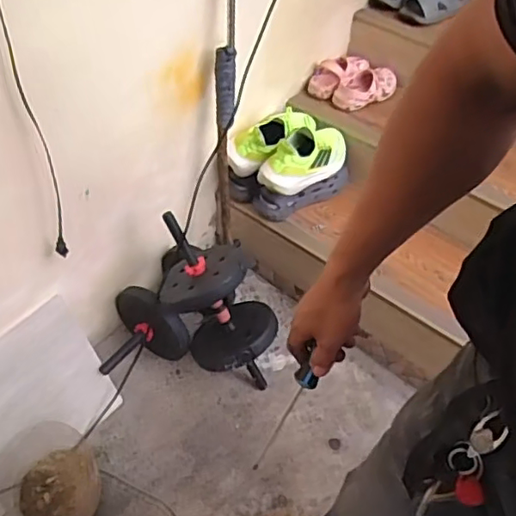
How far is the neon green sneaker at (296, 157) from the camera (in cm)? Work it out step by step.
Opposite edges: (257, 180), (344, 137)
Real span parallel to the image plane ≈ 23.4 cm
Apparent span = sqrt((344 - 257)^2 + (180 - 137)^2) = 97 px
Focal length ≈ 600 px
Distance = focal length * real span / apparent span = 600 * 23.4 / 97 = 144.7 cm
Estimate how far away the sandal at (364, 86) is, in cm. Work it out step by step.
Opposite edges: (331, 101), (396, 77)
Real span parallel to the image plane ≈ 18.9 cm
Apparent span = sqrt((396 - 331)^2 + (101 - 77)^2) = 69 px
Distance = focal length * real span / apparent span = 600 * 18.9 / 69 = 164.3 cm
